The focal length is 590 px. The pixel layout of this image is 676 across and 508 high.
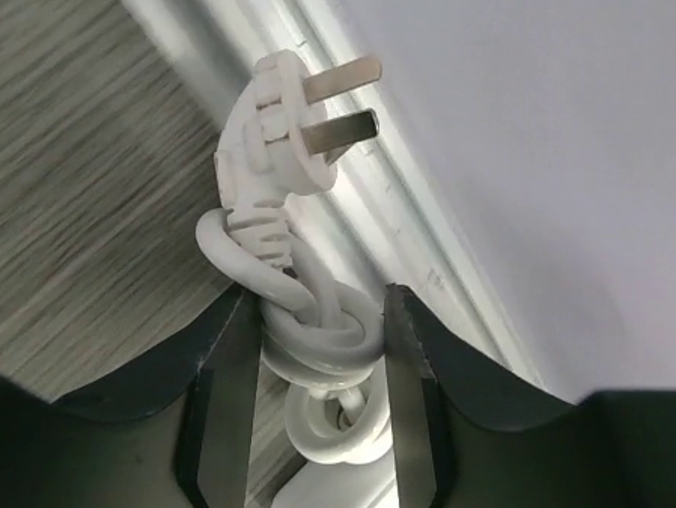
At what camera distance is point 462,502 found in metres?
0.064

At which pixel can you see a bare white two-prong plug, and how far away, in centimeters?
[279, 143], 11.9 centimeters

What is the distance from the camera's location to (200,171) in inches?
5.74

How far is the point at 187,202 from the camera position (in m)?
0.147

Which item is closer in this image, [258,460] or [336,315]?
[336,315]

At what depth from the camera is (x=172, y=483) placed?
0.223ft

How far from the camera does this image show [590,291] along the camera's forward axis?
0.630 feet

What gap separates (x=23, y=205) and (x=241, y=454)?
0.233 feet

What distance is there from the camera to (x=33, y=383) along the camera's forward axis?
0.454 ft

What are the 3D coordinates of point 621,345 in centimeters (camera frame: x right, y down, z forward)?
(9.8, 3.2, 20.6)

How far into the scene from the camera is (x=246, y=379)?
0.389 ft

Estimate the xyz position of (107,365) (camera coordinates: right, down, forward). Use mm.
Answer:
(-57, 28, 147)

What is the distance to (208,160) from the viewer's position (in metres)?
0.146

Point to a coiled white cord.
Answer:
(319, 336)

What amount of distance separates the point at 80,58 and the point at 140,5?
0.018 metres

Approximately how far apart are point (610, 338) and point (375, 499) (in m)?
0.100

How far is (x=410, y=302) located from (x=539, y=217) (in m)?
0.072

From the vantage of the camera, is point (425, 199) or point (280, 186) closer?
point (280, 186)

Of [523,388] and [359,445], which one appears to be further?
[359,445]
